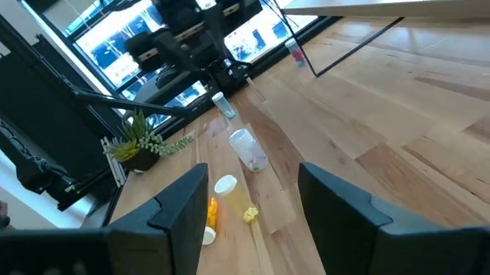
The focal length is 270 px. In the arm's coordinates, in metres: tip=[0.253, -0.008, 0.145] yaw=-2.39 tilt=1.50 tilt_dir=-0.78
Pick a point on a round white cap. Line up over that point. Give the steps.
Round white cap: at (224, 185)
Going straight down, the gripper lands: below the picture
Error right in the picture ≈ -0.085 m
Error up in the picture ≈ 0.152 m
Picture right, in the arm's axes = (cos(yaw), sin(yaw)) = (cos(-2.39), sin(-2.39)) = (-0.731, -0.683)
Picture up, in the arm's axes = (-sin(yaw), cos(yaw)) = (0.683, -0.731)
Move = error right · picture right + error up · picture up = -0.085 · (-0.731, -0.683) + 0.152 · (0.683, -0.731) = (0.166, -0.053) m
New position = tip + move = (0.253, -0.008) + (0.166, -0.053) = (0.419, -0.061) m
Distance to move = √(0.166² + (-0.053)²) = 0.174 m
Lined up before moving (within 0.02 m)? 0.174 ≥ 0.02, so no
